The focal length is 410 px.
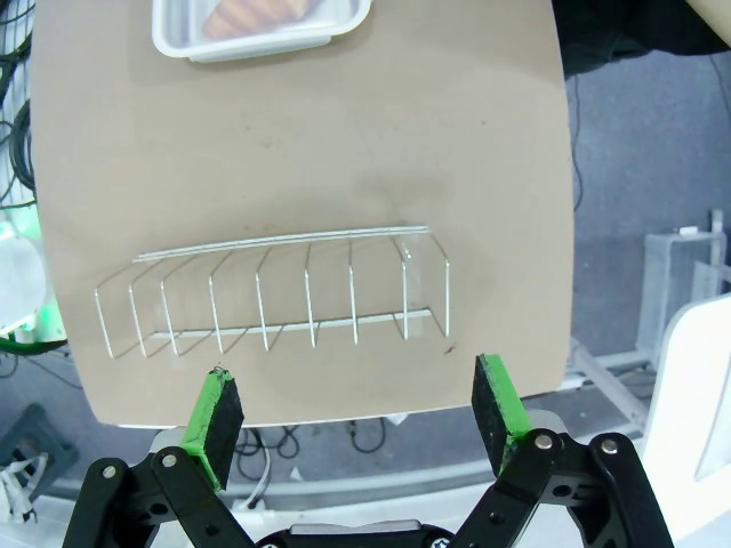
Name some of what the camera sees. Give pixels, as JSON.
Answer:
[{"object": "wire rack", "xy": [275, 291]}]

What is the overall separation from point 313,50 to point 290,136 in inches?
3.43

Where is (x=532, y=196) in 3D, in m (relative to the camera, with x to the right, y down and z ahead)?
(0.170, -0.086, 0.395)

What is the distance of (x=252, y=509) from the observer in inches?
55.53

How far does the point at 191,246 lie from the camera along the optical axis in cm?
39.4

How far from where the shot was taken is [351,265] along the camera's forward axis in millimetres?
403

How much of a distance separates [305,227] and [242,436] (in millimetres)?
1314

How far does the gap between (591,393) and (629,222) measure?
27.71 inches

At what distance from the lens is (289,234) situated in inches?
15.50

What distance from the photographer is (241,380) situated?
43.4cm

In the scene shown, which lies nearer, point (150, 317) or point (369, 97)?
point (369, 97)

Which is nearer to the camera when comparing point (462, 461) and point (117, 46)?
point (117, 46)

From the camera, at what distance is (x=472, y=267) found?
16.19 inches

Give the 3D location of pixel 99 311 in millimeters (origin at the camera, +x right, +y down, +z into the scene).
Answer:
(-295, 33, 397)

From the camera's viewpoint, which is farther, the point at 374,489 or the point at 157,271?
the point at 374,489

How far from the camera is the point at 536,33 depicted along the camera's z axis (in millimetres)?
349

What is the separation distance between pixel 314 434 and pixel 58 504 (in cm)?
147.8

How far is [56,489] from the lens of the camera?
5.030 feet
